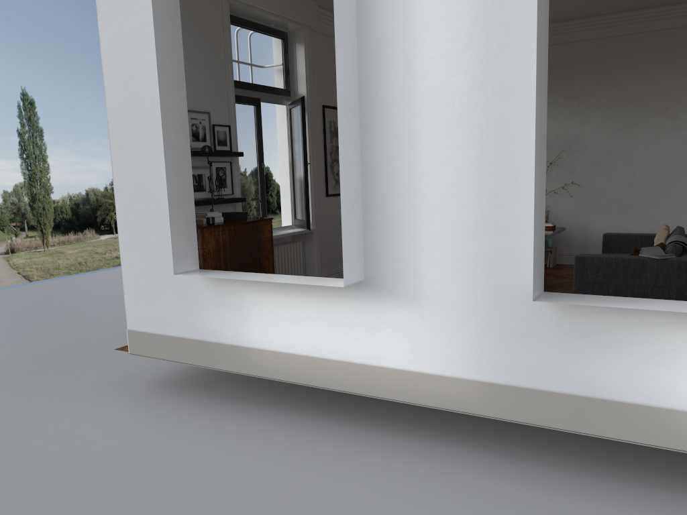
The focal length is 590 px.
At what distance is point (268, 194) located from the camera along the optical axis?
1305 cm

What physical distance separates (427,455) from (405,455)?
0.16m

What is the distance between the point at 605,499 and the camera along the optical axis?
370cm

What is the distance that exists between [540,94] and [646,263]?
3.84 meters

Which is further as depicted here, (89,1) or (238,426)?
(89,1)

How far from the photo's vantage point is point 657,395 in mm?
3491

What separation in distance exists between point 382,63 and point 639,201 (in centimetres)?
709

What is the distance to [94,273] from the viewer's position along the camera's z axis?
13.7 meters

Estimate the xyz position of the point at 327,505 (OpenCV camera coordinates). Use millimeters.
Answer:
(-103, 1477, 3741)

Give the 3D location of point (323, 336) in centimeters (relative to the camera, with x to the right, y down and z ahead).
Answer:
(-15, 52, 463)

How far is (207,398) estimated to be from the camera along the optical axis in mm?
5638

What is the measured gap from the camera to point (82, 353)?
7.32 metres

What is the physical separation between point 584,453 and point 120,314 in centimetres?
738

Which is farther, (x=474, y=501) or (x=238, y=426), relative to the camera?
(x=238, y=426)

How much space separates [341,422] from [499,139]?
2.64 metres

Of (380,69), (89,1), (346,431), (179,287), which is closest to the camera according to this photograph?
(380,69)

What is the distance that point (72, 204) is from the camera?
8.93 metres

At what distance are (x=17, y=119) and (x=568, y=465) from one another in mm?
8018

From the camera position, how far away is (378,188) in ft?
13.8

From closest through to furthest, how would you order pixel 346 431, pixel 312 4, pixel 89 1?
pixel 346 431
pixel 312 4
pixel 89 1

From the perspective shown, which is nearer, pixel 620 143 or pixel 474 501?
pixel 474 501

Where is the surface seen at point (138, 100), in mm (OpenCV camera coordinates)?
(-1809, -1497, 5249)

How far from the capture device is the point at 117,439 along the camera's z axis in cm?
481
